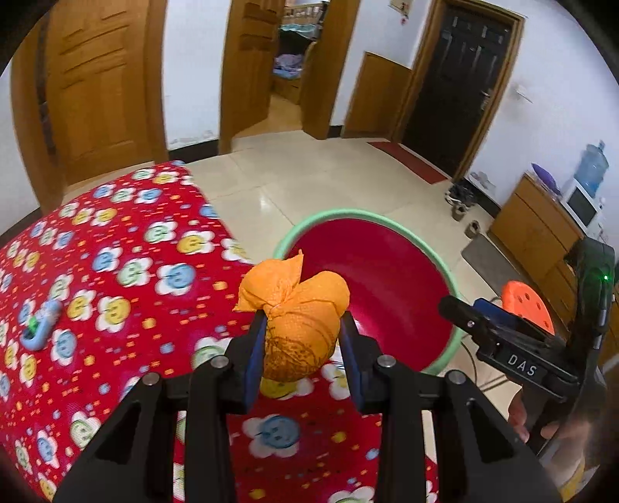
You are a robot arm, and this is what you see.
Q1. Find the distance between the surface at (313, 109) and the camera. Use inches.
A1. About 71.6 in

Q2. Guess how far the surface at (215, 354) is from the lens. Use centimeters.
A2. About 16.2 cm

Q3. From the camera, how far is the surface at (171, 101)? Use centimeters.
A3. About 97.5 cm

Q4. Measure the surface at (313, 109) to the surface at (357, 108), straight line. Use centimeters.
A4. About 40.5 cm

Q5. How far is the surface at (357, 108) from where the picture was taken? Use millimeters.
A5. About 1833 mm

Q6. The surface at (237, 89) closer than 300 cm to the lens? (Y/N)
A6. Y

